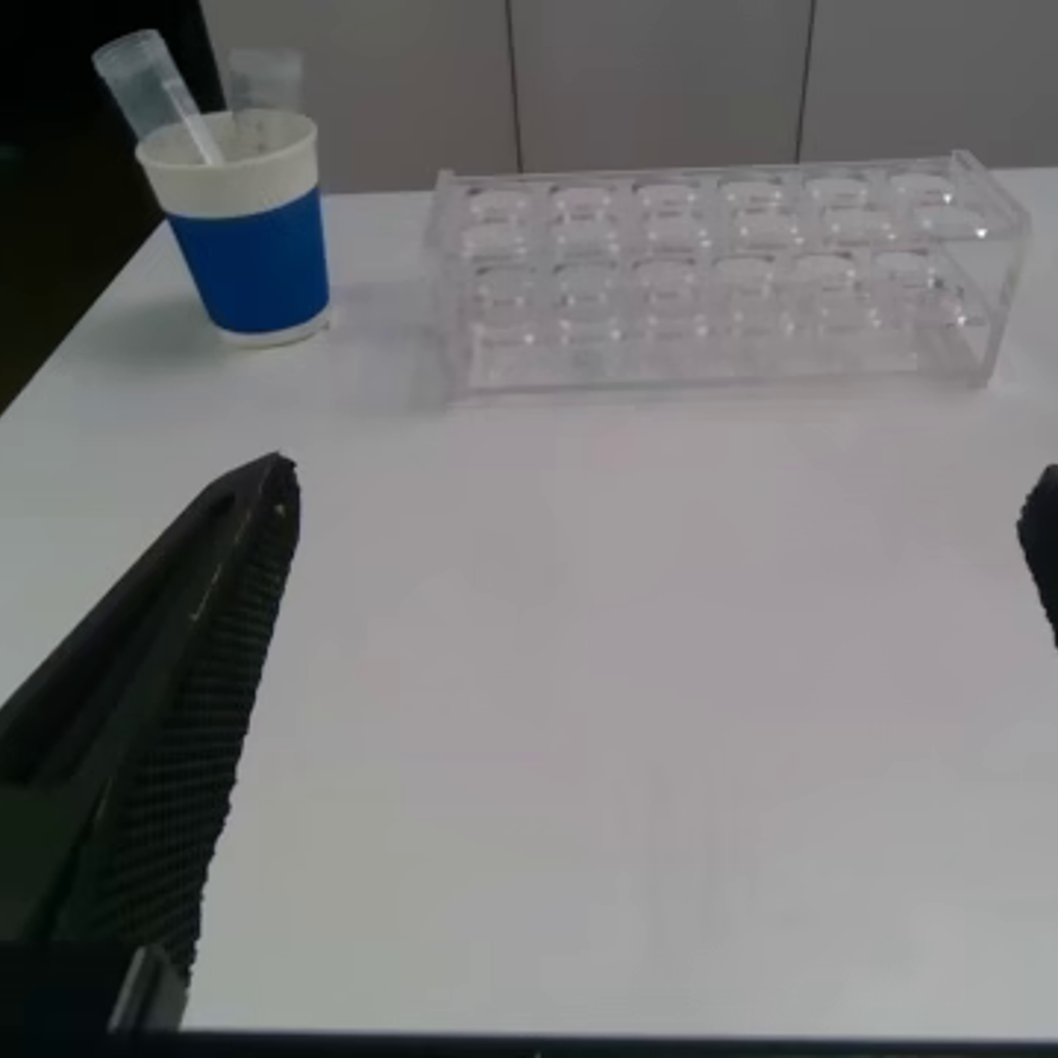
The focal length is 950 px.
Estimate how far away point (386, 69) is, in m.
1.187
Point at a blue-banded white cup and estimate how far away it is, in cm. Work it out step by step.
Location: (239, 204)
Endpoints: (225, 117), (243, 342)
Size in the image = √((243 − 225)² + (342 − 117)²) = 226 px
Actual size ≈ 10.4 cm
Depth = focal length × actual size / size in the image = 950 × 10.4 / 226 = 43.7 cm
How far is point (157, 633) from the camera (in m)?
0.089
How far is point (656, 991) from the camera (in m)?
0.225
